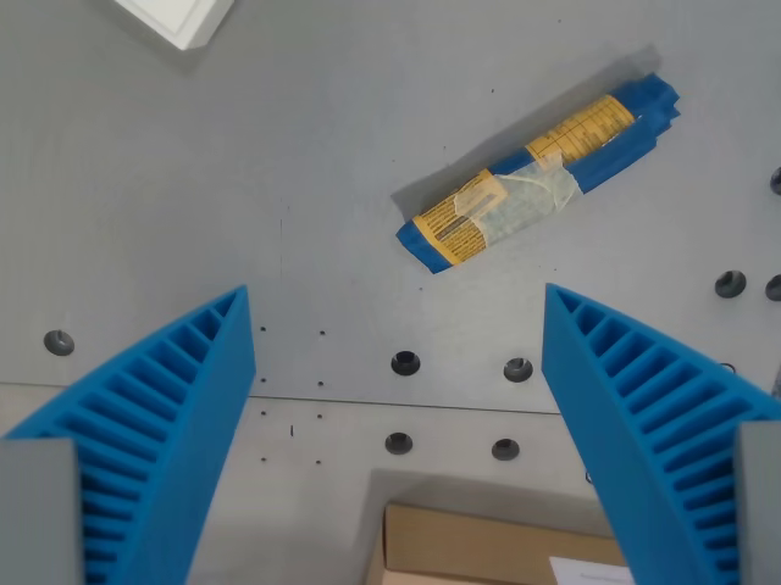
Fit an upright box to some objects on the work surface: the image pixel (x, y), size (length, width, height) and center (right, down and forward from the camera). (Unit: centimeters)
- blue and yellow package: [597, 143]; [15.1, 3.5, 3.2]; [7.6, -6.3, 39.2] cm

